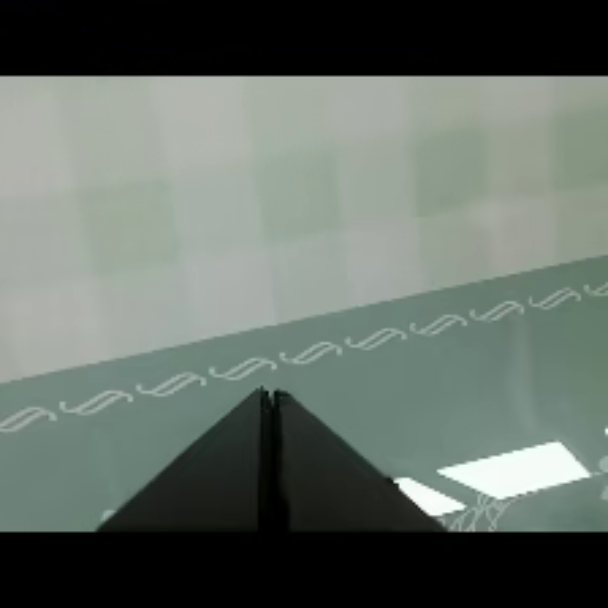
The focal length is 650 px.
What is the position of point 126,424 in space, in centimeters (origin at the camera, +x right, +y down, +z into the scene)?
(-7.3, 5.2, 30.5)

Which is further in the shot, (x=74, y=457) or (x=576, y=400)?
(x=576, y=400)

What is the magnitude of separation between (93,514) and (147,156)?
0.554 feet

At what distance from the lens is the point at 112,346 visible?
29.6 centimetres

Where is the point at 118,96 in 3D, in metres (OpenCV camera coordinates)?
(-0.070, -0.092, 0.275)

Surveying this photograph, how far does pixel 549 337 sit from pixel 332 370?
0.416 ft

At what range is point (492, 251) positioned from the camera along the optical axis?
0.339m

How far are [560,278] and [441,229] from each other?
0.259ft

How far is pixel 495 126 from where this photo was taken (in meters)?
0.324

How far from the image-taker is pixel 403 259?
0.326 metres

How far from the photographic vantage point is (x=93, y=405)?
0.982ft

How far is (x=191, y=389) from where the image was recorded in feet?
1.018

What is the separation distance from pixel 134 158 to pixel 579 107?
0.741 feet

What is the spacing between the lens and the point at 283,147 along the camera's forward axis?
298mm

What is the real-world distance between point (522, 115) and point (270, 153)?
0.434ft

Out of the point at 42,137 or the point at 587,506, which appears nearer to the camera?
the point at 42,137

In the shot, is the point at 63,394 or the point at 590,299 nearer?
the point at 63,394

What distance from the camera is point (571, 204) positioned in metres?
0.345

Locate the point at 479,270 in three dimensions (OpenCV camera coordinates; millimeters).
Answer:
(102, -23, 339)

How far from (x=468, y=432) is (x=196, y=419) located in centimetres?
15.0

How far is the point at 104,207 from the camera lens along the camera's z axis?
282mm
